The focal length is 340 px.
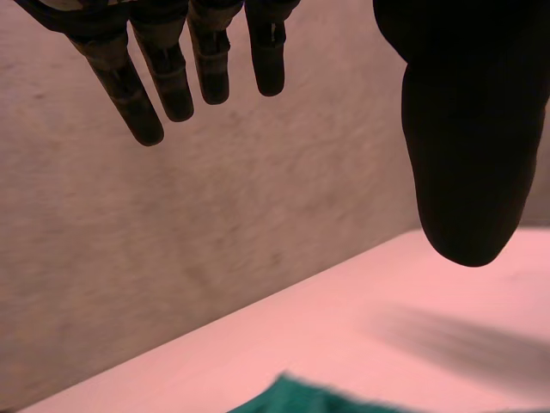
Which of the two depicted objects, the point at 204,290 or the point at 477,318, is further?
the point at 204,290

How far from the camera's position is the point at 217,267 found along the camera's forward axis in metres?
0.701

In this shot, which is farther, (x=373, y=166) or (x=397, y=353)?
(x=373, y=166)

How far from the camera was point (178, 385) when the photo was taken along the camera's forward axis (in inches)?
18.72

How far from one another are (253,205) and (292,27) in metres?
0.438

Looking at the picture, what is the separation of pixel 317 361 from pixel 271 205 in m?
0.393

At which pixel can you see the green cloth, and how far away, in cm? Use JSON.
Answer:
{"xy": [301, 398], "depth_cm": 35.6}

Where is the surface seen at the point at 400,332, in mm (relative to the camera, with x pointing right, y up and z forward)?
(167, -166, 452)

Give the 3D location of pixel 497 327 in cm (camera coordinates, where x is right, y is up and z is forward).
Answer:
(26.9, -14.3, 40.6)

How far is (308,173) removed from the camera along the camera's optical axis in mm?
812

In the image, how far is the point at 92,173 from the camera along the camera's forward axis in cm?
60.0

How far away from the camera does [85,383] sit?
0.571 m

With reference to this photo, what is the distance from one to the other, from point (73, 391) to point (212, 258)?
32.0cm

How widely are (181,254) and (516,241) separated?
65.6cm

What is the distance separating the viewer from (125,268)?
0.620 meters

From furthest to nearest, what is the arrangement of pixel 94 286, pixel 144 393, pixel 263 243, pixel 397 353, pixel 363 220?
pixel 363 220, pixel 263 243, pixel 94 286, pixel 144 393, pixel 397 353

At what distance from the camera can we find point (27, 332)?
549 mm

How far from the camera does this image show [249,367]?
1.535ft
